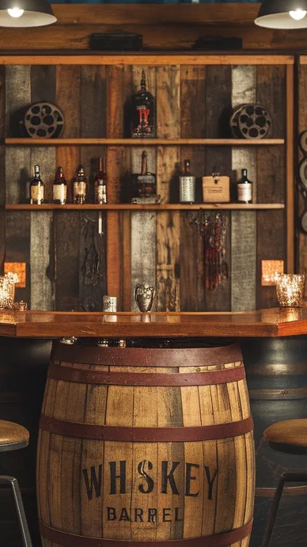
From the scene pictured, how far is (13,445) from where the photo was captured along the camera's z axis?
348 centimetres

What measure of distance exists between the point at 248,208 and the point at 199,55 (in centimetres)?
101

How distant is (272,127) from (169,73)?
0.73 m

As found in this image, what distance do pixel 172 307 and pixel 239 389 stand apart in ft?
9.46

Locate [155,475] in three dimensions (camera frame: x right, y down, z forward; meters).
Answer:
(0.01, 0.67, 3.54)

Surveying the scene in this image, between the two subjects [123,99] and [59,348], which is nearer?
[59,348]

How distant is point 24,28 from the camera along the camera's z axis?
671 centimetres

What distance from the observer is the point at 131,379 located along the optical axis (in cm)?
356

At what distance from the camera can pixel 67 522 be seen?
11.9 feet

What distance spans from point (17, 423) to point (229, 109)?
10.5ft

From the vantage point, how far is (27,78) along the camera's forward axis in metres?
6.68

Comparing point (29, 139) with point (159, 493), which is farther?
point (29, 139)

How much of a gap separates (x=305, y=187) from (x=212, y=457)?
131 inches

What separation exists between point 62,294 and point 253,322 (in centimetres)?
301

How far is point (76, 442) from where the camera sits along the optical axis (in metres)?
3.58

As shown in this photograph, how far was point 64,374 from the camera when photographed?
3.66 meters

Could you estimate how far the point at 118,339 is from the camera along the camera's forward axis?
14.8 feet

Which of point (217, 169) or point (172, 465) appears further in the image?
point (217, 169)

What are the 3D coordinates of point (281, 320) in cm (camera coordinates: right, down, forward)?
(47, 17, 391)

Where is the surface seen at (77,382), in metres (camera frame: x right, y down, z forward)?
(-0.26, 0.37, 3.60)

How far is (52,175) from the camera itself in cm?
669
